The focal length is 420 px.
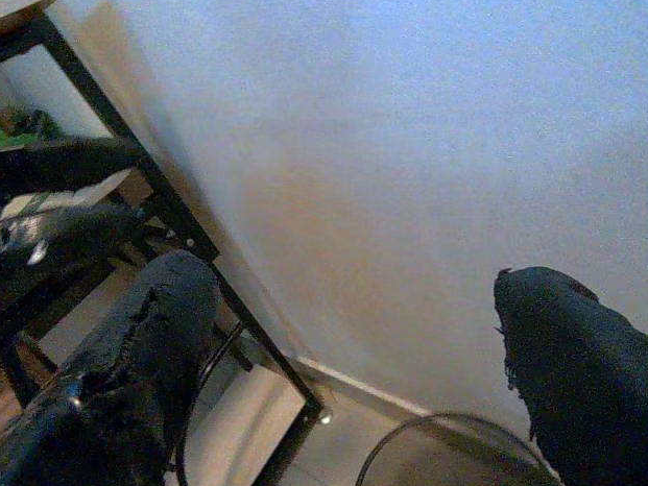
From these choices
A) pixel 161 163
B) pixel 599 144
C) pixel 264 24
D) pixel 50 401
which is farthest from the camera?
pixel 161 163

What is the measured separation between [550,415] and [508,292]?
27 millimetres

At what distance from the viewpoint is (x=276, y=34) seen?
12.88 inches

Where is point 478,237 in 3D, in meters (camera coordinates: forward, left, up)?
(0.365, -0.133, 0.005)

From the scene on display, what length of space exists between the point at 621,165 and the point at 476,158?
0.291 feet

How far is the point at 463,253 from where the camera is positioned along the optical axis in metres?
0.393

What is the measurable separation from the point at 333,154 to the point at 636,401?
353mm

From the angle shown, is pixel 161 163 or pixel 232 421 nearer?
pixel 161 163

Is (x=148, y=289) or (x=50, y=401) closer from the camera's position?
(x=50, y=401)

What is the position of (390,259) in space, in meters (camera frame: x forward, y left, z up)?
(0.472, -0.074, -0.018)

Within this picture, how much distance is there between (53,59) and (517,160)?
53.9 centimetres

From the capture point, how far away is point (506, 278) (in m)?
0.099

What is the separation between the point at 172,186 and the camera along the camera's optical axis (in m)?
0.654

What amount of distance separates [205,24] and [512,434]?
0.654 m

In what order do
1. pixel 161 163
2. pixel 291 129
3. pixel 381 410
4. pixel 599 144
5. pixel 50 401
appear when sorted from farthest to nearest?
pixel 381 410 → pixel 161 163 → pixel 291 129 → pixel 599 144 → pixel 50 401

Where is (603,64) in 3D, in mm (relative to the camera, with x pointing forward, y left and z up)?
(219, -145, 93)

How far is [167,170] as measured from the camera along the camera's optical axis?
0.622 metres

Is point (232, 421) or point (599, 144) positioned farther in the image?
point (232, 421)

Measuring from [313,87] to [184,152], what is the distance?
0.278m

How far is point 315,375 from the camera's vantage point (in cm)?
93.6

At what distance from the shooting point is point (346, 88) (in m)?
0.326

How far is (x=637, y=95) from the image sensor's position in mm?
220

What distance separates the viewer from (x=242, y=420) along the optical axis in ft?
3.094
